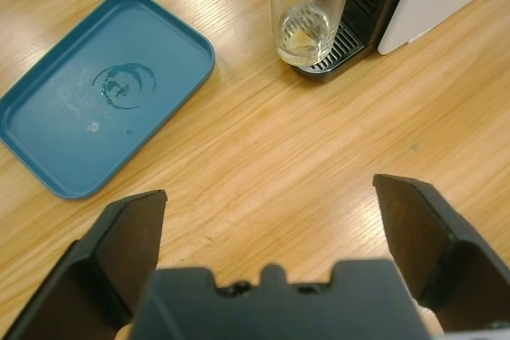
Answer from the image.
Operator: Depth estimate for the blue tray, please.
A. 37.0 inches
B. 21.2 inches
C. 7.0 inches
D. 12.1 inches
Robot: D
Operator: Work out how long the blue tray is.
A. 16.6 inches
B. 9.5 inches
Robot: B
